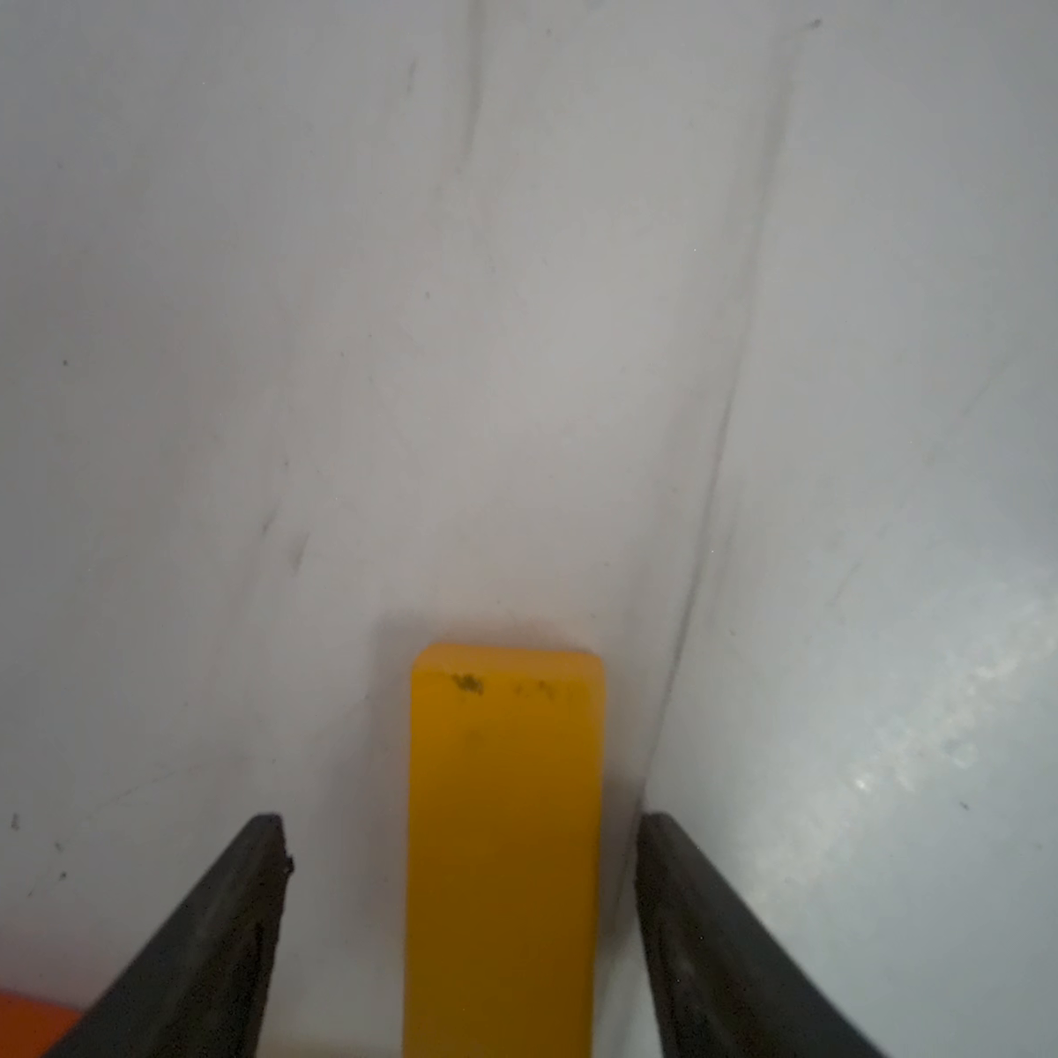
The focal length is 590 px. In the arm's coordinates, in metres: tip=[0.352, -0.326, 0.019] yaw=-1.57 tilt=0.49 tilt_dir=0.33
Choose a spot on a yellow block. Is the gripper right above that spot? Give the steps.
Yellow block: pixel (508, 711)
Going straight down, the gripper lands at: (463, 851)
Error right in the image ≈ 0.008 m
Error up in the image ≈ 0.025 m
Image right, in the arm's axes = (cos(yaw), sin(yaw)) = (cos(-1.57), sin(-1.57)) = (0.001, -1.000)
Image up, in the arm's axes = (-sin(yaw), cos(yaw)) = (1.000, 0.001)
Move = error right * image right + error up * image up = 0.008 * (0.001, -1.000) + 0.025 * (1.000, 0.001) = (0.025, -0.008) m
Target = tip + move = (0.352, -0.326) + (0.025, -0.008) = (0.377, -0.334) m
Distance to move = sqrt(0.025^2 + (-0.008)^2) = 0.026 m
Lined up (within 0.02 m)? 0.026 >= 0.02, so no
